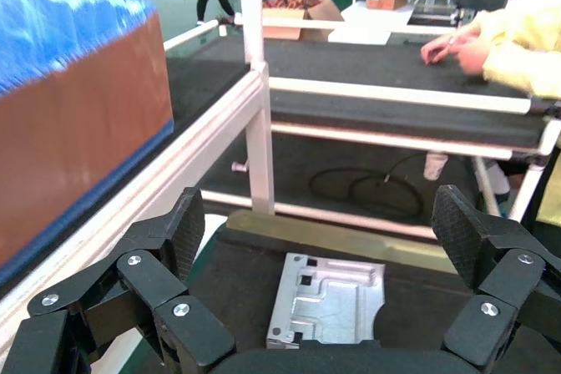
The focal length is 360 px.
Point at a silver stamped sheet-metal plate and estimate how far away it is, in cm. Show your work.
Position in the image: (329, 301)
Endpoints: (275, 300), (376, 312)
Span in the image = sqrt((376 - 275)**2 + (312 - 300)**2) = 102 px
True span ~ 11.0 cm
Distance = focal length * true span / span in the image = 360 * 11.0 / 102 = 38.8 cm
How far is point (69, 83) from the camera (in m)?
0.178
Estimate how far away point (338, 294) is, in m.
0.409
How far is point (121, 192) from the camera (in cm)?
24.4
